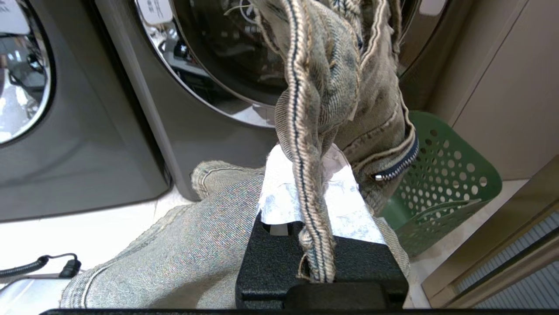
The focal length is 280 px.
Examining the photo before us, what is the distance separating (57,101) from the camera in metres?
0.565

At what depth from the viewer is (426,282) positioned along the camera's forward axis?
2.171 ft

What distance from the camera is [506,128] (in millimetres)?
696

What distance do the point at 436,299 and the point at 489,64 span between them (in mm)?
521

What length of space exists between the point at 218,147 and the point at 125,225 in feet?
1.278

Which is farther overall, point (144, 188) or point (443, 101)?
point (144, 188)

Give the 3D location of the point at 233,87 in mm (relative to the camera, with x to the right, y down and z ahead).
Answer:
(-91, -138, 560)

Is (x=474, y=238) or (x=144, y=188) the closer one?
(x=474, y=238)

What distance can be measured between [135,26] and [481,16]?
25.15 inches

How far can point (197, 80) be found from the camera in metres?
0.544

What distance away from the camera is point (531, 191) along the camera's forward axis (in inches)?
15.07

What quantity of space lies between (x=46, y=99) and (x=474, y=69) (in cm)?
87.8

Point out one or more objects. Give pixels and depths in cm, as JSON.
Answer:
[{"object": "green basket", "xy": [441, 183], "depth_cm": 68.5}]

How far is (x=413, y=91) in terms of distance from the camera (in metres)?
0.633

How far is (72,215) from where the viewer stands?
0.827 meters

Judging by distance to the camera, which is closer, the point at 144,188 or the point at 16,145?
the point at 16,145

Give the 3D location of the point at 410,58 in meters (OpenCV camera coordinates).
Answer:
(0.259, -0.196, 0.559)

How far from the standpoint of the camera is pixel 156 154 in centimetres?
76.9
